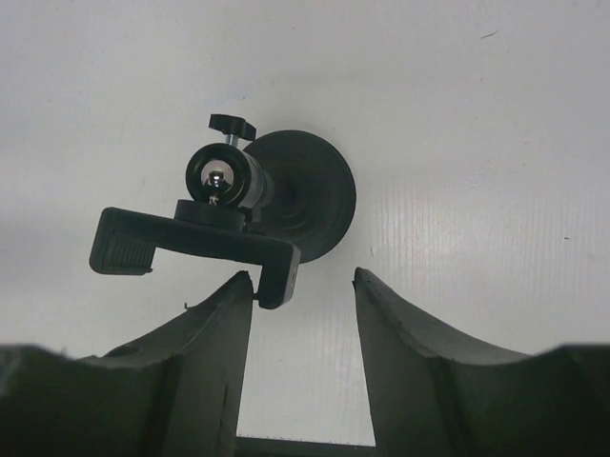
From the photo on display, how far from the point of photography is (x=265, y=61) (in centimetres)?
31.8

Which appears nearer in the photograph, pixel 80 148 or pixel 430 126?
pixel 430 126

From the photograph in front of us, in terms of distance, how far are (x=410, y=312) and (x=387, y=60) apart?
0.268 metres

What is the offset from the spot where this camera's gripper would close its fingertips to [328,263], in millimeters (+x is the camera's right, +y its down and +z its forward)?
(20, 8, 167)

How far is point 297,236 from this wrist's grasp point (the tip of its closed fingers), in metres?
0.154

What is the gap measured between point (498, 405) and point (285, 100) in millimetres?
306

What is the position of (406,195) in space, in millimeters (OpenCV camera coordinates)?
(83, -31, 307)

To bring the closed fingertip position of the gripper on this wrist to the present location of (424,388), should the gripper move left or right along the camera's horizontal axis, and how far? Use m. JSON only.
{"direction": "right", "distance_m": 0.021}

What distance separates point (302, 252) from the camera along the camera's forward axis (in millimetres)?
305

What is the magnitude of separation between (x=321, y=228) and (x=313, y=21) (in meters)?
0.176

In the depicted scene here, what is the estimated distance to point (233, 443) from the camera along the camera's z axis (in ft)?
0.368

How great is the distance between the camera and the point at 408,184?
1.006ft

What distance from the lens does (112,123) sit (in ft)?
1.099

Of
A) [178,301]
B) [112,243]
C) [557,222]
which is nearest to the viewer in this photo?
[112,243]

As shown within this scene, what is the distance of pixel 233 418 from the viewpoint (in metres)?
0.111

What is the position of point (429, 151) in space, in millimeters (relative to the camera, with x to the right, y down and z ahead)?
(101, -67, 304)

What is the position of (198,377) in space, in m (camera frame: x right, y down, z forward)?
(-0.023, 0.030, 0.078)

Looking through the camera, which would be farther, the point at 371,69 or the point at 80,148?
the point at 80,148

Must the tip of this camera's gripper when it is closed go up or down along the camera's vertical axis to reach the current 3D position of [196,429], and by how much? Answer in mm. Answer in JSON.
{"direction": "down", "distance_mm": 23}

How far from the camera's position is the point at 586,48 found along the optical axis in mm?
288

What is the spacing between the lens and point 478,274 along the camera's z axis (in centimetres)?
30.2

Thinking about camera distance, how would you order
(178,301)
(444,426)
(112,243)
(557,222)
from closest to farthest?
(444,426) < (112,243) < (557,222) < (178,301)

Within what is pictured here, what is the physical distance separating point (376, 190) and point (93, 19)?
11.73 inches

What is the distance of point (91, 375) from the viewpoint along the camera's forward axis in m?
0.043

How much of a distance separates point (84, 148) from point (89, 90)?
0.171 ft

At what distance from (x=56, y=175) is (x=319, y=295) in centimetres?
26.7

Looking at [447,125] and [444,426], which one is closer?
[444,426]
